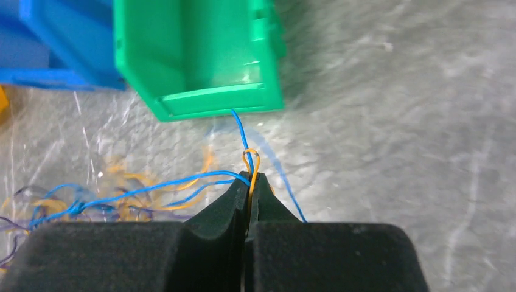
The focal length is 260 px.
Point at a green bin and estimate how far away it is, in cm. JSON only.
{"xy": [201, 48], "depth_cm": 26.9}
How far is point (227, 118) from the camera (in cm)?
26.2
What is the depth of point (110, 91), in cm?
30.2
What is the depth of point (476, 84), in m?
0.206
